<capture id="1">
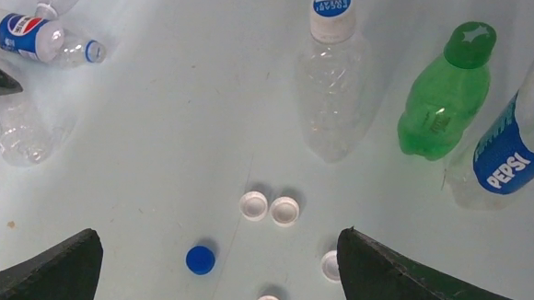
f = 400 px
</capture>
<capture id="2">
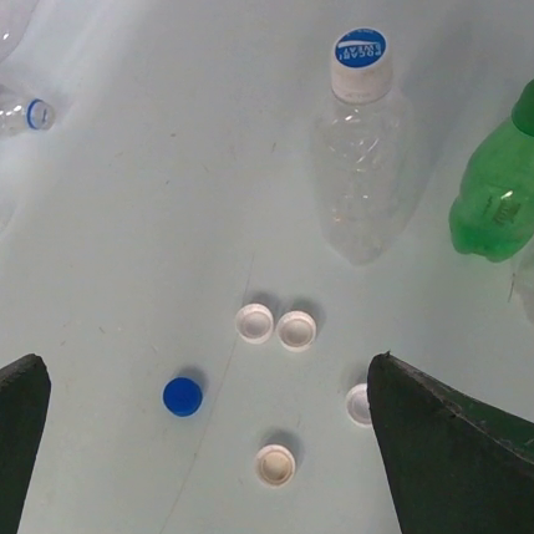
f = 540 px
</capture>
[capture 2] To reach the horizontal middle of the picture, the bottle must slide left.
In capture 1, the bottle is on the right.
